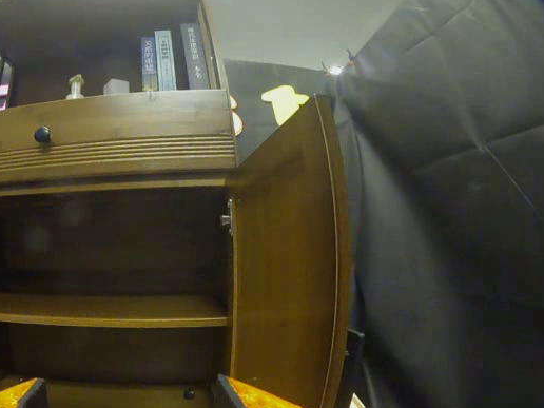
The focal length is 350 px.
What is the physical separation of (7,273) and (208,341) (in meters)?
0.578

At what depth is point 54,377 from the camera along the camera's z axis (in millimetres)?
656

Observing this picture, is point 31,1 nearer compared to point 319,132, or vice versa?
point 319,132

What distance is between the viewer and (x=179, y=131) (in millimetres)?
486

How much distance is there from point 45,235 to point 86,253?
0.413 ft

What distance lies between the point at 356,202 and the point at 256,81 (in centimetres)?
68.9

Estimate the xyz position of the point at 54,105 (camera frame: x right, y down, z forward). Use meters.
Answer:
(-0.327, -0.194, 0.440)

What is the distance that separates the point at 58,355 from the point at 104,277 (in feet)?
0.974

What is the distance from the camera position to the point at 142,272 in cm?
77.6

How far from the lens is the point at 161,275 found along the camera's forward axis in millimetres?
786

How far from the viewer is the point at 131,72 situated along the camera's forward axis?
34.14 inches

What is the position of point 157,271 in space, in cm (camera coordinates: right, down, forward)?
(-27.9, 19.1, 78.5)

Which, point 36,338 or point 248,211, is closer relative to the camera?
point 248,211

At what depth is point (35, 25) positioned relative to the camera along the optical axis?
0.626 meters

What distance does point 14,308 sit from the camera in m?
0.408

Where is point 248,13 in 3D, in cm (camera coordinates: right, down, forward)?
(-0.2, -111.1, 151.5)

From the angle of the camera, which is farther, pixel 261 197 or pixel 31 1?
pixel 31 1

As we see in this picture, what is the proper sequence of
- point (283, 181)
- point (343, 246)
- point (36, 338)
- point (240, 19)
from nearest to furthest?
point (343, 246), point (283, 181), point (36, 338), point (240, 19)

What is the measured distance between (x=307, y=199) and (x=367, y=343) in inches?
39.35

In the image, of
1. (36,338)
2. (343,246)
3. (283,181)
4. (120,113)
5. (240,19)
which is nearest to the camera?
(343,246)

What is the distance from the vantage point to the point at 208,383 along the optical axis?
2.471ft

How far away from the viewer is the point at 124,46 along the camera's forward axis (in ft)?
2.725

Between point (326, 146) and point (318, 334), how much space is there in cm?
13.8
